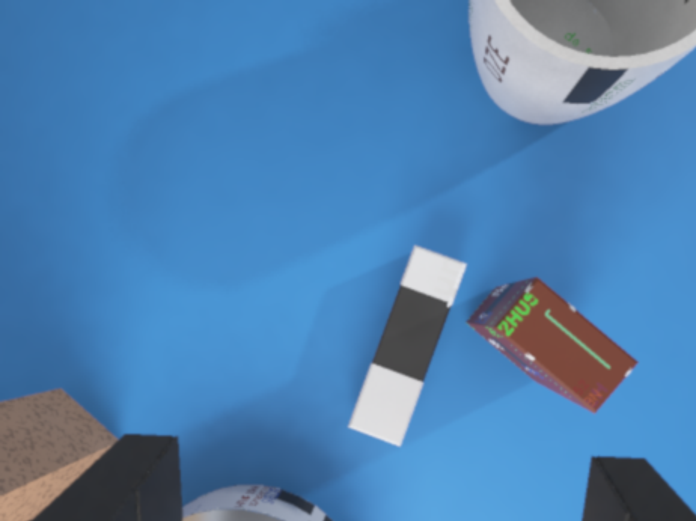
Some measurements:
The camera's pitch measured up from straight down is 7 deg.
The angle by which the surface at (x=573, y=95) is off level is 86 deg.
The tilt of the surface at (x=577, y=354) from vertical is 90 deg.
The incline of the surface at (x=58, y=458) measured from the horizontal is 90 deg.
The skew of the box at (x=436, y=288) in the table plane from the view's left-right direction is 70 deg.
